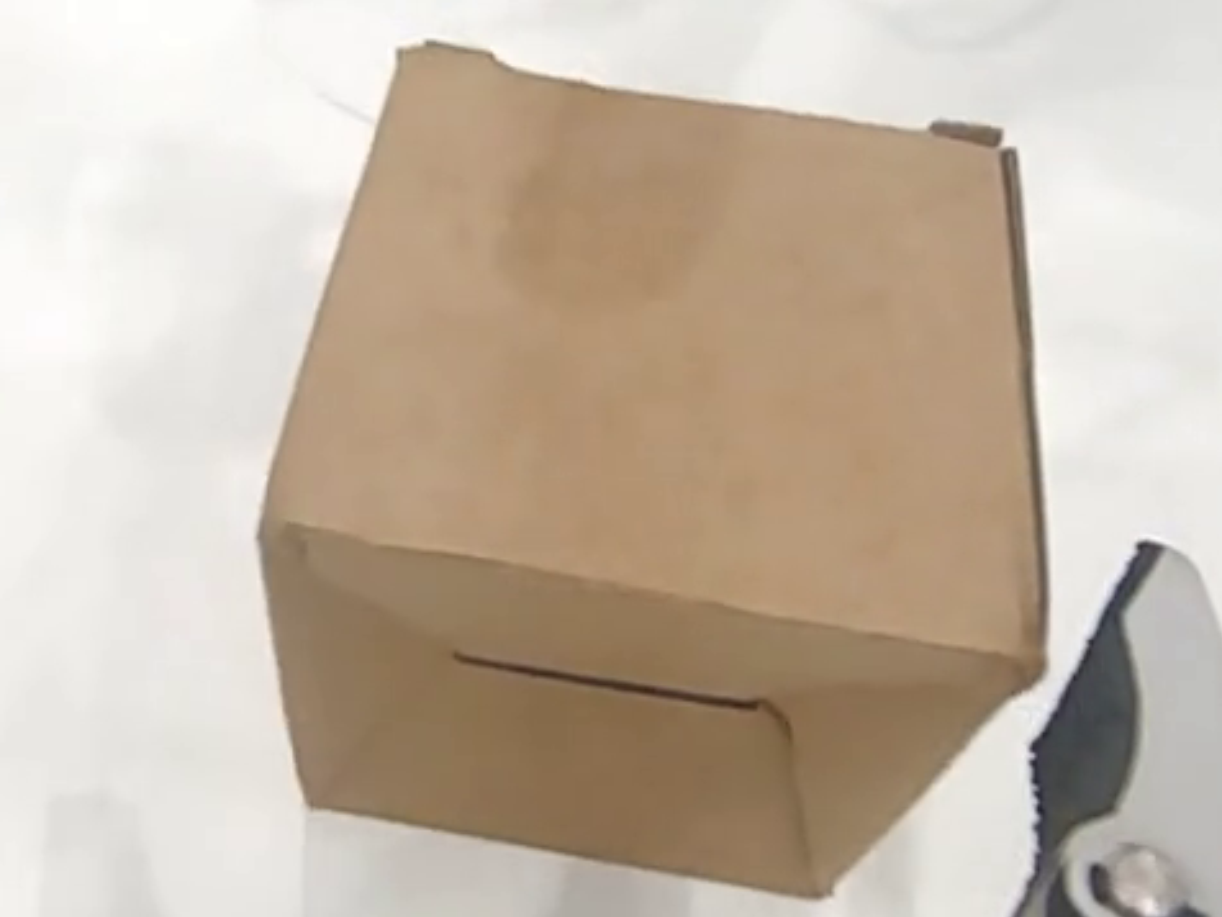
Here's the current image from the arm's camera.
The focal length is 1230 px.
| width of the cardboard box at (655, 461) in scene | 7.8 centimetres |
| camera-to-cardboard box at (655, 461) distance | 12.7 centimetres |
